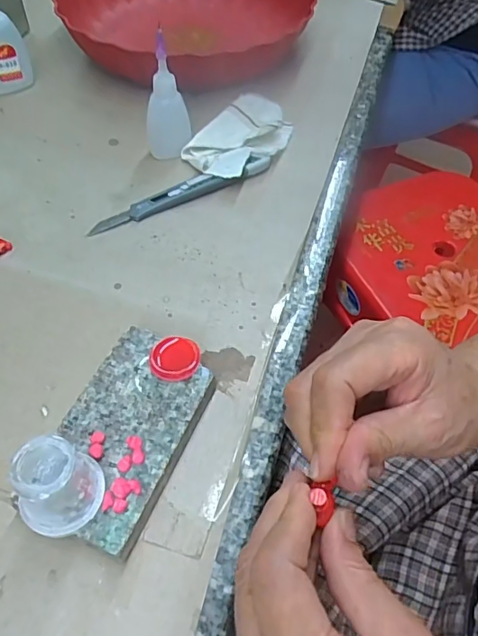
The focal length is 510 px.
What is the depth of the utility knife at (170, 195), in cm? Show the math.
Edge pixels: (91, 229), (271, 158)
Actual size across the view ≈ 14.6 cm
Apparent size = √((271 − 91)² + (229 − 158)²) = 193 px
Distance from the camera = focal length × actual size / apparent size = 510 × 14.6 / 193 = 38.6 cm
